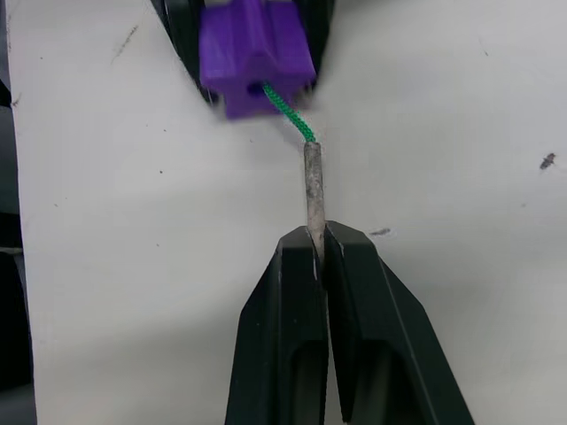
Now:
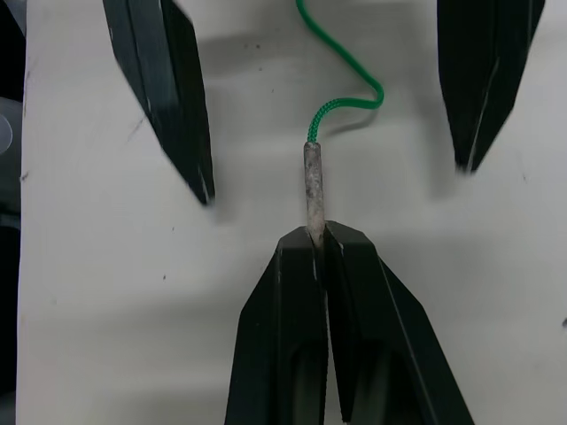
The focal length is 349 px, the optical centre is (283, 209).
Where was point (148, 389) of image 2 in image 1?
[155, 271]
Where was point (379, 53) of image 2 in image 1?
out of view
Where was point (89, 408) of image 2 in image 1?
[99, 296]
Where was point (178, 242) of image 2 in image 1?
[170, 140]
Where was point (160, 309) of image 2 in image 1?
[160, 200]
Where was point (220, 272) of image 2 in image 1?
[213, 160]
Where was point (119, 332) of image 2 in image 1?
[121, 225]
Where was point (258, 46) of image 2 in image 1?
out of view
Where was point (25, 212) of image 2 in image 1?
[18, 135]
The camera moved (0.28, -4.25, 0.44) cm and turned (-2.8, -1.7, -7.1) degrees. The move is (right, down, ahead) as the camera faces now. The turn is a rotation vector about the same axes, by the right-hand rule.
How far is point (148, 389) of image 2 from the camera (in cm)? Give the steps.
Same point in image 1: (155, 271)
Lens distortion: small
Corrected for the turn = (155, 271) rotated by (2.8, 1.7, 7.1) degrees = (162, 238)
Disparity in y = 238 - 389 = -151 px
Pixels from centre = 238 - 209 = 29 px
Depth = (focal length * move down - pixels from centre * move ahead) / disparity = (349 * (-4.25) - 29 * 0.44) / (-151) = (-1483.25 - 12.76) / (-151) = -1496.01 / (-151) = 9.9 cm
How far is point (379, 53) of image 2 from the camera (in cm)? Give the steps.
Same point in image 1: out of view, so can't triangulate
Depth ~ 12.7 cm
